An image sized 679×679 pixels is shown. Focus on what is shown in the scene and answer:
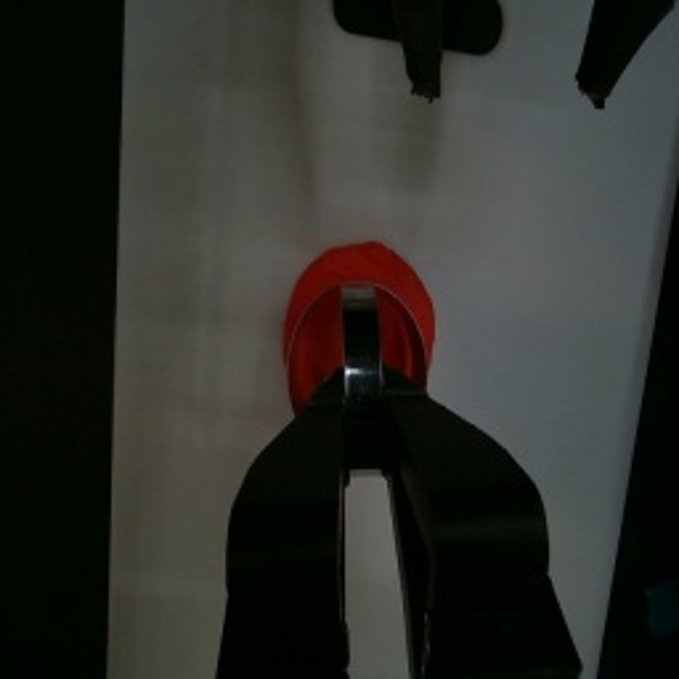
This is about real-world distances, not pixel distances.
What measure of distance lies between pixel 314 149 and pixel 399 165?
1.71 inches

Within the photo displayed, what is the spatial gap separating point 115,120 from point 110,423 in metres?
0.12

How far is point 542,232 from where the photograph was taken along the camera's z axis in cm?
21.5

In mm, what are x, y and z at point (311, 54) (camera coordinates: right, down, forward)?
(-14, -106, 204)

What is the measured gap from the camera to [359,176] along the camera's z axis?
0.21 meters

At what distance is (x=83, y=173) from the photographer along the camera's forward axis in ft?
0.68

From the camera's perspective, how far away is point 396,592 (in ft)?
0.77

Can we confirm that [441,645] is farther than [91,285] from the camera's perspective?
No

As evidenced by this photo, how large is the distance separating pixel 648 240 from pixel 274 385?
0.677 ft

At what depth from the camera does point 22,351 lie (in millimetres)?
217

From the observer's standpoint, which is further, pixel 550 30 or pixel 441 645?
pixel 550 30

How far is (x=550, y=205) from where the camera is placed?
21.4cm

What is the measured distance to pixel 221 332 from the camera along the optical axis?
218 mm

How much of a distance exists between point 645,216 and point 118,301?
0.28 metres

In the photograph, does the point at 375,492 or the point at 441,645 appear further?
the point at 375,492

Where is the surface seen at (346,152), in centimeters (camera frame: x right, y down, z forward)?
(0.4, -7.1, 21.0)

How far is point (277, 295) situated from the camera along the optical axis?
0.710ft

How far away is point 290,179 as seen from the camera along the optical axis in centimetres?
21.0

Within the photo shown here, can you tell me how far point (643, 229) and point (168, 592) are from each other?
298mm

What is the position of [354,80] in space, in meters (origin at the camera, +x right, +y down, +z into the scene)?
(0.007, -0.097, 0.206)

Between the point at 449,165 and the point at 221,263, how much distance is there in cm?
12.3
